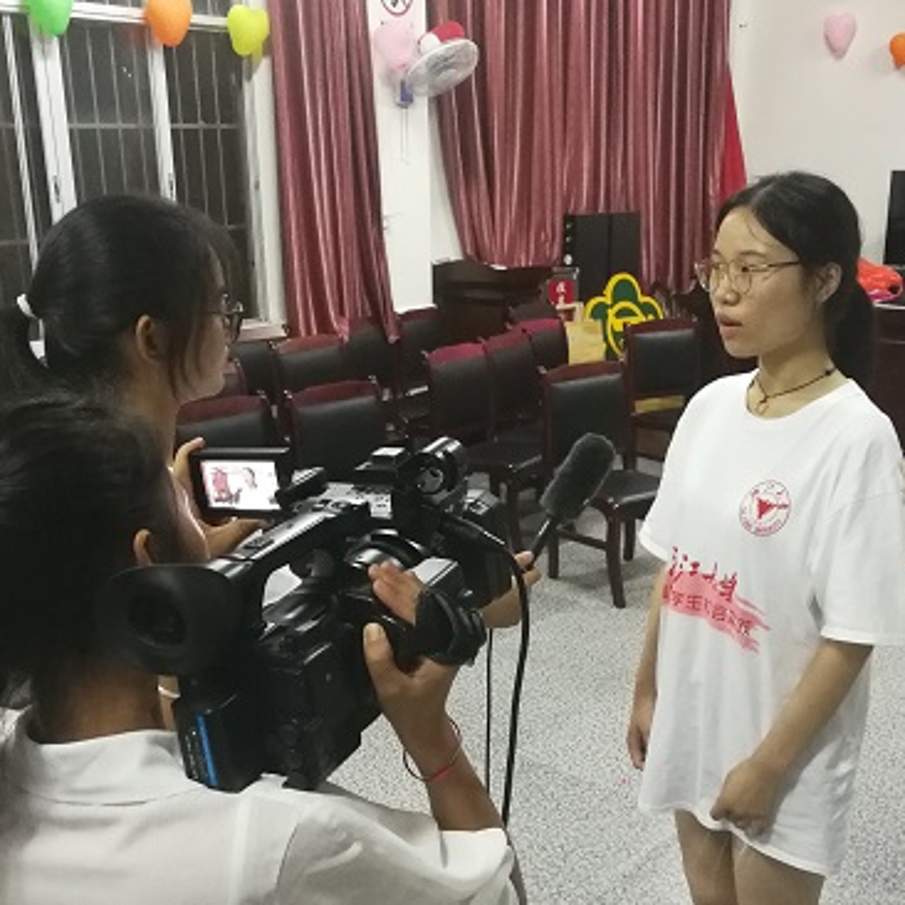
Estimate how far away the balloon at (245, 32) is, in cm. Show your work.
Edge pixels: (246, 5), (246, 58)
Physical size ≈ 25.2 cm
Size in pixels = 58 - 5 = 53 px
Focal length ≈ 1160 px
Depth = focal length × physical size / size in pixels = 1160 × 25.2 / 53 = 551.5 cm
